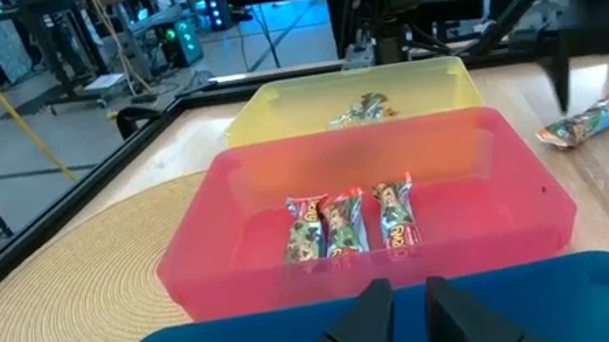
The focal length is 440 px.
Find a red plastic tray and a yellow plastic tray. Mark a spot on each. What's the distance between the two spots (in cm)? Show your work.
Red plastic tray: at (491, 204), depth ~ 39.1 cm
Yellow plastic tray: at (292, 108), depth ~ 57.8 cm
Gap in the image plane ~ 24.3 cm
Depth gap = 57.8 - 39.1 = 18.7 cm
Straight-line distance = sqrt(gap in the image plane**2 + depth gap**2) = sqrt(24.3**2 + 18.7**2) = 30.7 cm
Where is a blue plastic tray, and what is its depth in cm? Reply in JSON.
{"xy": [583, 298], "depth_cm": 22.8}
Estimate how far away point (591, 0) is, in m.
0.39
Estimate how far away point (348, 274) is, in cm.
26.0
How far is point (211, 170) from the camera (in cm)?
38.7
